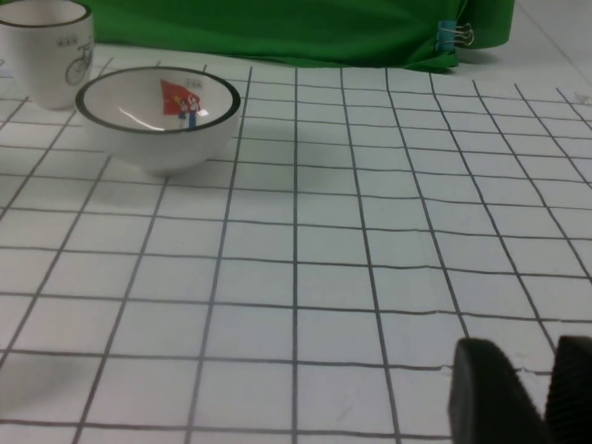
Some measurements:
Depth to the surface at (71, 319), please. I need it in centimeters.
About 30.9 cm from the camera.

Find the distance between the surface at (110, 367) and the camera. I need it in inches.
I'd estimate 11.3 in.

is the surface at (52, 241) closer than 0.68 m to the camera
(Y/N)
Y

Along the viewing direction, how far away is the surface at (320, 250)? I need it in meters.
0.370 m from the camera.

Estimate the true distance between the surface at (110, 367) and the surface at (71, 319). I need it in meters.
Around 0.041 m, point to point.

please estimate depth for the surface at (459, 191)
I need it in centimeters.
Depth: 44.0 cm.

